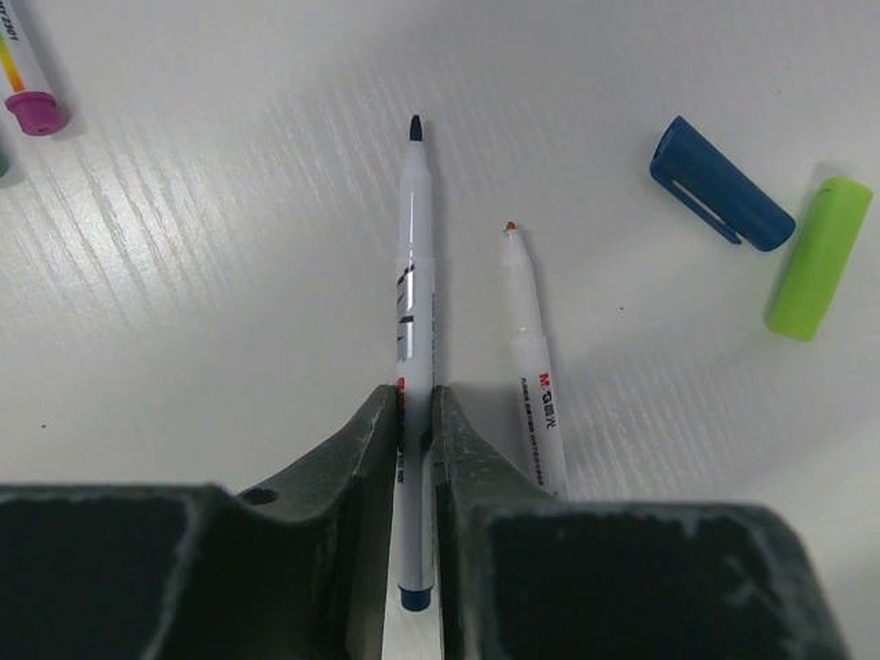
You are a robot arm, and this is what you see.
Guess the length of the blue cap seen at <689, 165>. Report lengths in meters. -> 0.041 m.
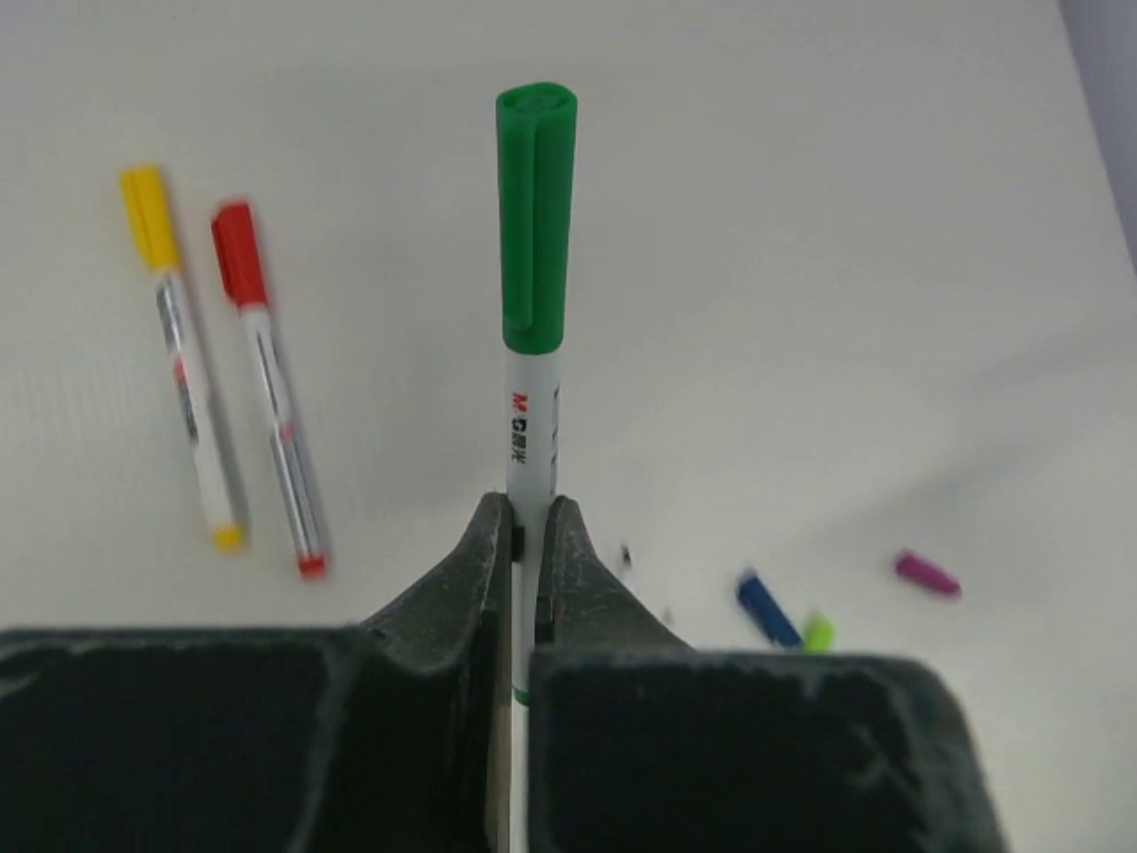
Guess the length of the dark green cap. Report lengths in meters. -> 0.041 m.
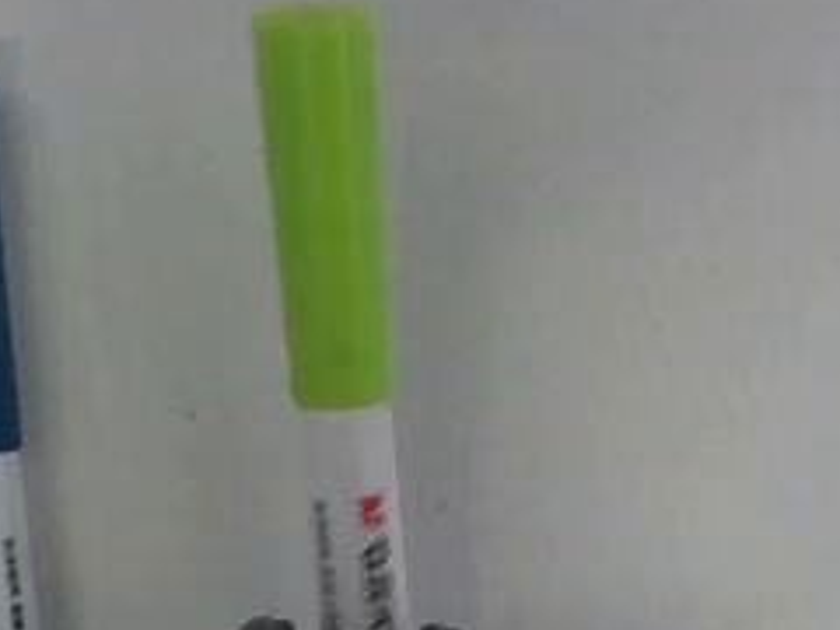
Guess the length of the stubby light-green plastic cap seen at <316, 43>. Report lengths in meters. -> 0.047 m.
